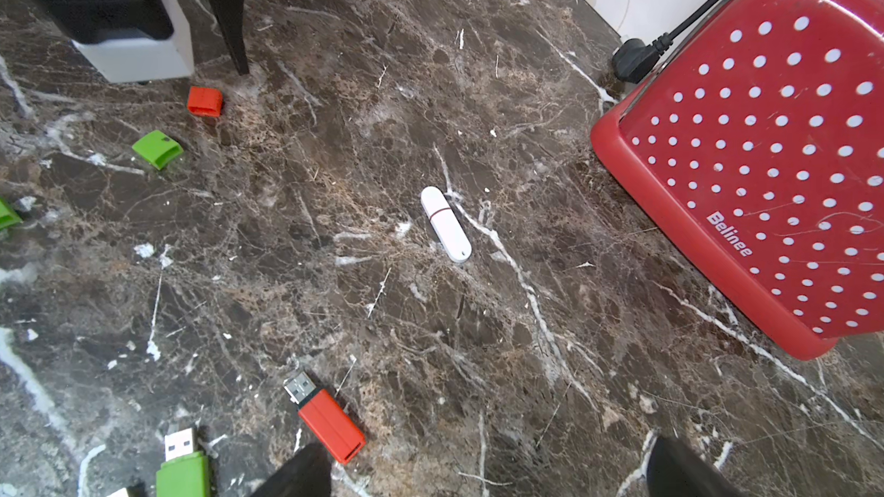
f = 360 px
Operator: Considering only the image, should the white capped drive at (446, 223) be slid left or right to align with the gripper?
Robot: Right.
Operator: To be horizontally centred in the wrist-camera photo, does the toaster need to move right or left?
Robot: Left.
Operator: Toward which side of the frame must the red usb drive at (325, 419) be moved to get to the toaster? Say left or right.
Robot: Right.
